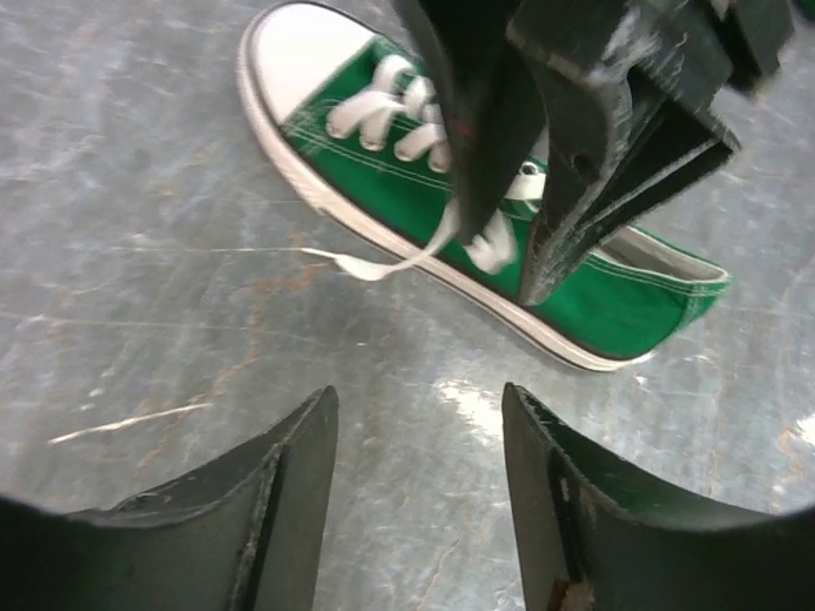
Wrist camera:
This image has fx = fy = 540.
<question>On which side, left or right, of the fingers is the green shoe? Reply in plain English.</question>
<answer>Looks like left.</answer>
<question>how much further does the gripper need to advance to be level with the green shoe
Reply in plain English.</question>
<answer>The green shoe: 0.167 m.</answer>
